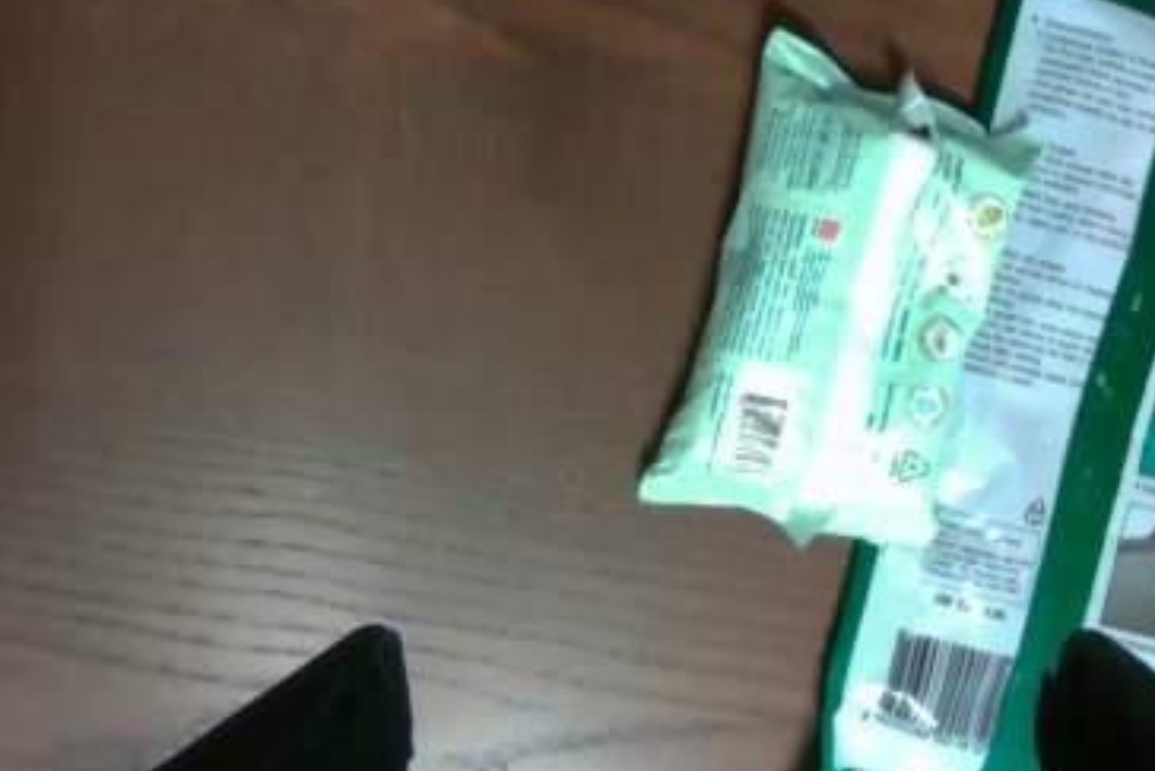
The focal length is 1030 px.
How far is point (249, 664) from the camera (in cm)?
27.5
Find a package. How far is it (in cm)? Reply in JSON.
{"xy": [813, 420], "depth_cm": 27.9}
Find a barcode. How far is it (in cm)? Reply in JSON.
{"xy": [947, 677], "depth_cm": 30.4}
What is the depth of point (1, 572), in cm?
26.0
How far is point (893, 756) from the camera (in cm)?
30.4
